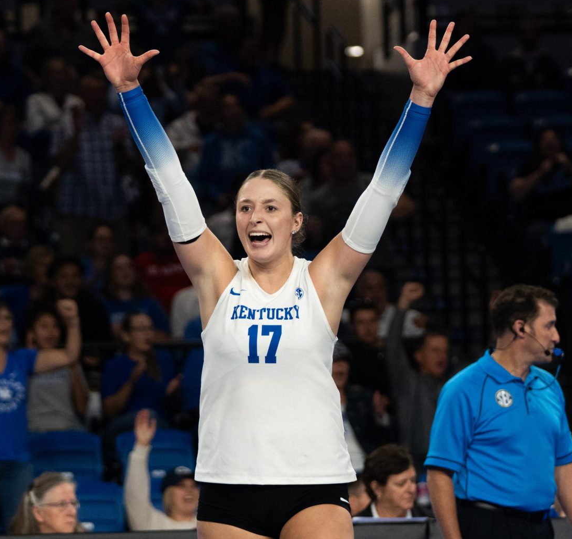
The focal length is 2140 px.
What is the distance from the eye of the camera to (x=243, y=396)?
561 cm

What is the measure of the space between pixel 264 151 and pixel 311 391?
41.7 ft

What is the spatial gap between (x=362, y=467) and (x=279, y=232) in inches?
257

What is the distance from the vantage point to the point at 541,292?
875cm

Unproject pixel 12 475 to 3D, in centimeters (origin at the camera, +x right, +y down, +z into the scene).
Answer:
(-147, 111, 1150)

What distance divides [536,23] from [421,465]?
39.0 ft

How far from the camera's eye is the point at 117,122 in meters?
18.0

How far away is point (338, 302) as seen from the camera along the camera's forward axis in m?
5.86

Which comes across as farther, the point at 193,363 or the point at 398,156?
the point at 193,363

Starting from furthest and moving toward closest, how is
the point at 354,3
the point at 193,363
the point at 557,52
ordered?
the point at 354,3, the point at 557,52, the point at 193,363

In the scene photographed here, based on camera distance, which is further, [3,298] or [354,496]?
[3,298]

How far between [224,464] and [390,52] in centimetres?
2136

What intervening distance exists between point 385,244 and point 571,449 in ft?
27.4

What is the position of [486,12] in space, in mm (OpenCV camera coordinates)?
(2547, -3269, 27167)

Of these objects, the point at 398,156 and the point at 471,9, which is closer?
the point at 398,156

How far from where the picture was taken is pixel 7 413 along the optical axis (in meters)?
11.6

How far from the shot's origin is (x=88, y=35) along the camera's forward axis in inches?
821

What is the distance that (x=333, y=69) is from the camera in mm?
25717

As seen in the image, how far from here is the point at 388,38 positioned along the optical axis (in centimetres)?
2700

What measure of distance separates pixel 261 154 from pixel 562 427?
988 cm

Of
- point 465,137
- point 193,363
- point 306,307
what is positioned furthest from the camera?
point 465,137

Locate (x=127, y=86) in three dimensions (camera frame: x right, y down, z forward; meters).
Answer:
(-0.44, -0.50, 5.88)

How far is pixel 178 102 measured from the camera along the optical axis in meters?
20.2
